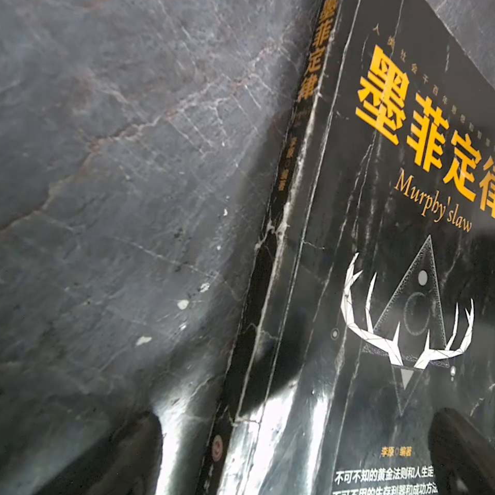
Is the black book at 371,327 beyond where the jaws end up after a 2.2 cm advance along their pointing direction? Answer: Yes.
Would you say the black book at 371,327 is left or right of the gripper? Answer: Right.
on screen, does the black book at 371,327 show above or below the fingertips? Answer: Above.
